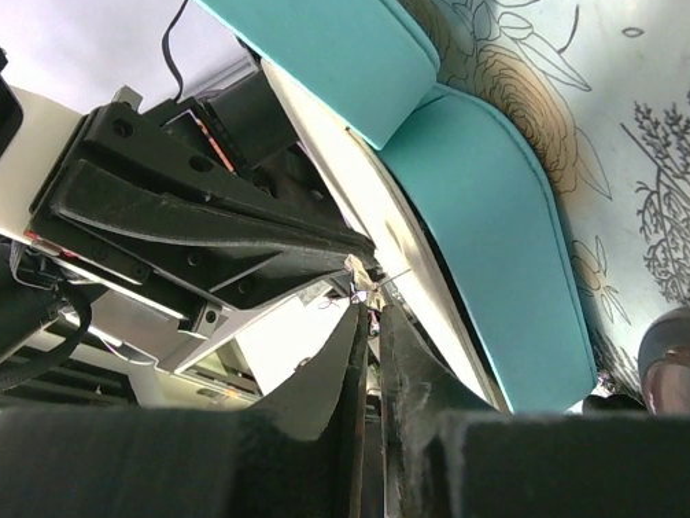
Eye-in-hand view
Q1. Between pixel (335, 386) and pixel (434, 293), how much farther out is the latter?
A: 6 cm
B: 9 cm
A1. A

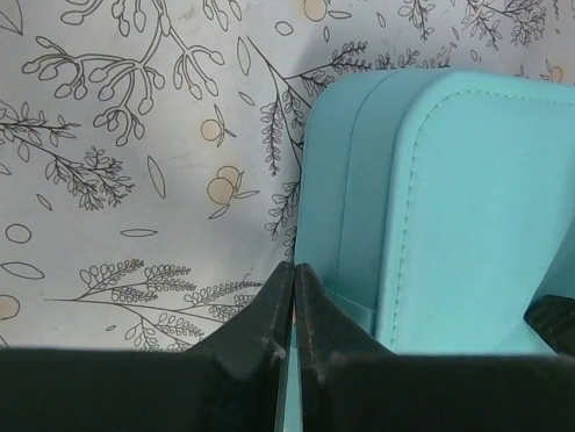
Q2. Between pixel (371, 208) and pixel (162, 317), how much farther out is the latter?
A: 2 cm
B: 3 cm
C: 1 cm
A2. B

